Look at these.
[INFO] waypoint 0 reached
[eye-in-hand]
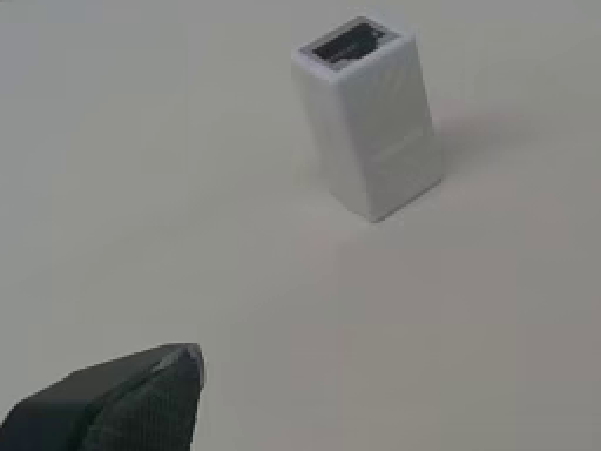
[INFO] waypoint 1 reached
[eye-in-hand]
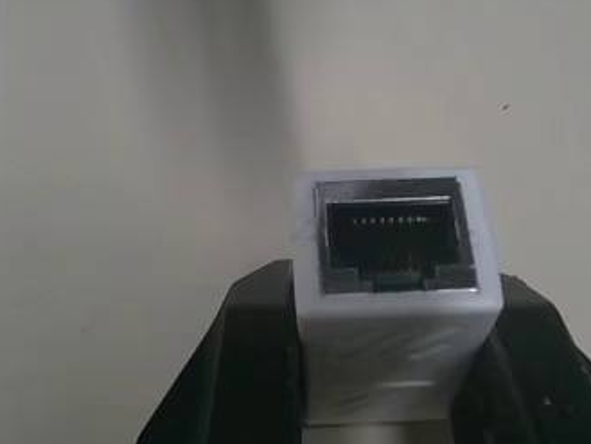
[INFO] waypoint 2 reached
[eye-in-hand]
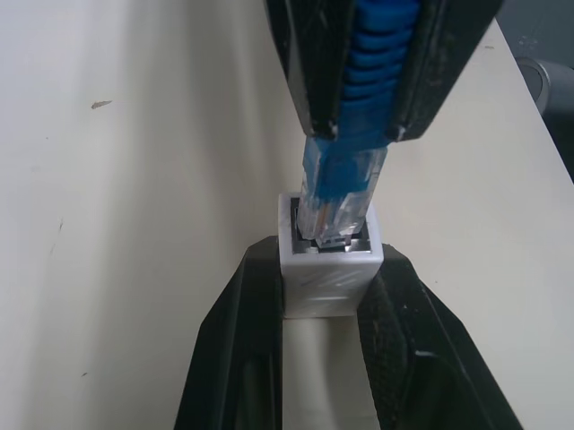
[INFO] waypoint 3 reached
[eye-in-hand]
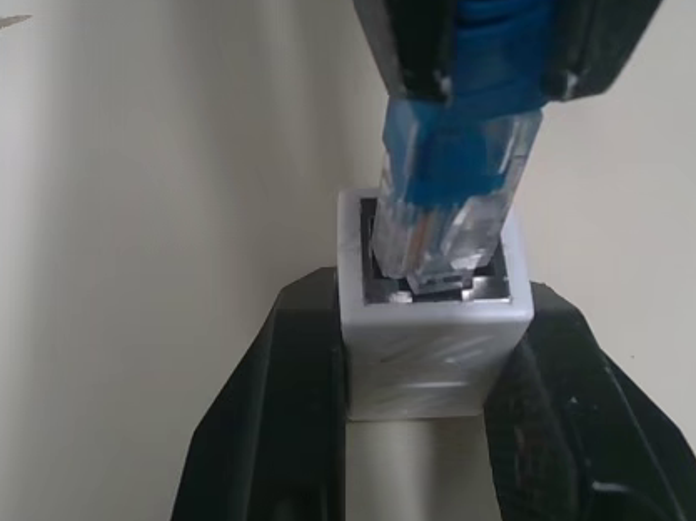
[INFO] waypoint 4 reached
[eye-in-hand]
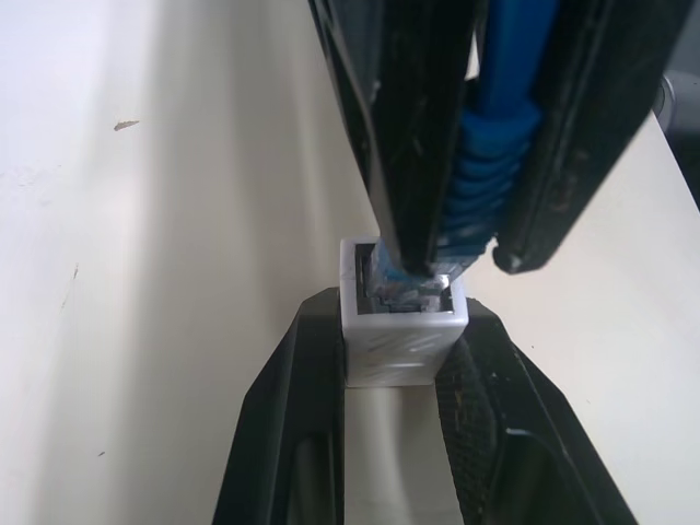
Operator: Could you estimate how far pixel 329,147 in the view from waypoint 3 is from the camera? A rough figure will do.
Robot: 5 in, roughly.
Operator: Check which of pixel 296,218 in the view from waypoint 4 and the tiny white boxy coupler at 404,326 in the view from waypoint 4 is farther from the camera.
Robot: Pixel 296,218 in the view from waypoint 4 is further away.
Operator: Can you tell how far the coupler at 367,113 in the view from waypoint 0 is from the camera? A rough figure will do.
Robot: Maybe 7 in.
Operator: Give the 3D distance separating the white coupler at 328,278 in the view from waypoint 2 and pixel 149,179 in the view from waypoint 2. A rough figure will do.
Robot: That's roughly 3 in.
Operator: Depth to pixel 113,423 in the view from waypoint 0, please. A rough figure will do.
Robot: Roughly 3 in from the viewpoint.
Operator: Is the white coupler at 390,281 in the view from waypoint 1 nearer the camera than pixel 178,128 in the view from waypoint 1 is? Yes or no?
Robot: yes
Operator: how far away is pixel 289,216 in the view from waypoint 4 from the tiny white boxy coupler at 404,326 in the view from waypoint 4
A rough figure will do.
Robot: About 2 in, straight-line.
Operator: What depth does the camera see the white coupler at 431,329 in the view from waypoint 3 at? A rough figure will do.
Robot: It's roughly 3 in from the lens.
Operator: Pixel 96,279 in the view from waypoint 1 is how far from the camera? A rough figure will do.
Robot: Roughly 4 in from the viewpoint.
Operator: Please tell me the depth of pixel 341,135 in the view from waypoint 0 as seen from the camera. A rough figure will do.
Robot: I'd say 7 in.
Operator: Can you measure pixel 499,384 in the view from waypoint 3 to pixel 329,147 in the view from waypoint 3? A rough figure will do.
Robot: Close to 2 in.
